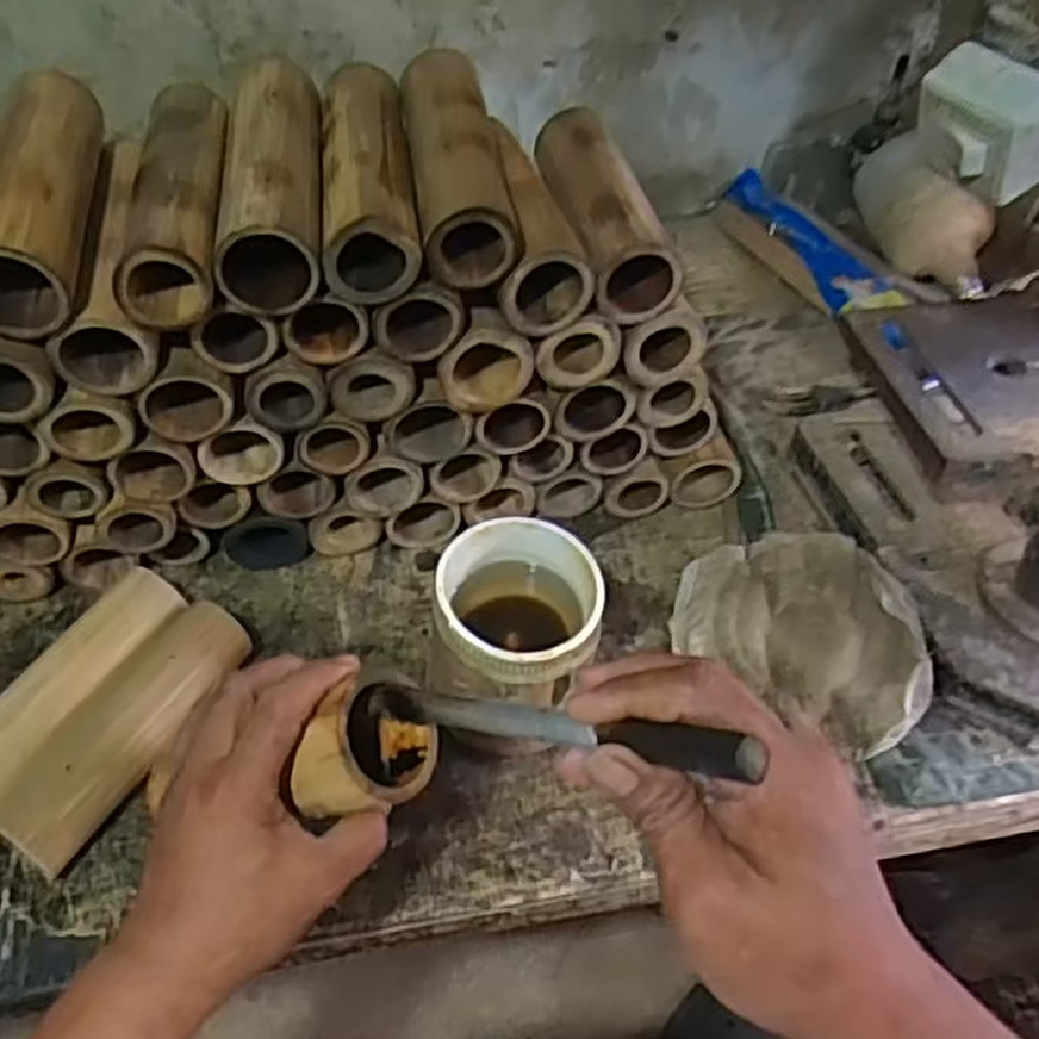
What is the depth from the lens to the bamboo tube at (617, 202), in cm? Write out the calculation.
Edge pixels: (563, 110), (651, 318)
Actual size across the view ≈ 14.4 cm
Size in the image = √((651 - 563)² + (318 - 110)²) = 226 px
Focal length ≈ 930 px
Depth = focal length × actual size / size in the image = 930 × 14.4 / 226 = 59.3 cm
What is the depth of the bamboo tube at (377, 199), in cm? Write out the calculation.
Edge pixels: (371, 63), (369, 305)
Actual size across the view ≈ 13.8 cm
Size in the image = √((371 - 369)² + (305 - 63)²) = 242 px
Depth = focal length × actual size / size in the image = 930 × 13.8 / 242 = 53.0 cm
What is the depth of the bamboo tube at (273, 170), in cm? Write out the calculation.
Edge pixels: (271, 57), (266, 315)
Actual size across the view ≈ 14.6 cm
Size in the image = √((271 - 266)² + (315 - 57)²) = 258 px
Depth = focal length × actual size / size in the image = 930 × 14.6 / 258 = 52.6 cm
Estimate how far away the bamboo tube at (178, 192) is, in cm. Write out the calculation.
Edge pixels: (180, 83), (161, 331)
Actual size across the view ≈ 14.2 cm
Size in the image = √((180 - 161)² + (331 - 83)²) = 249 px
Depth = focal length × actual size / size in the image = 930 × 14.2 / 249 = 53.0 cm
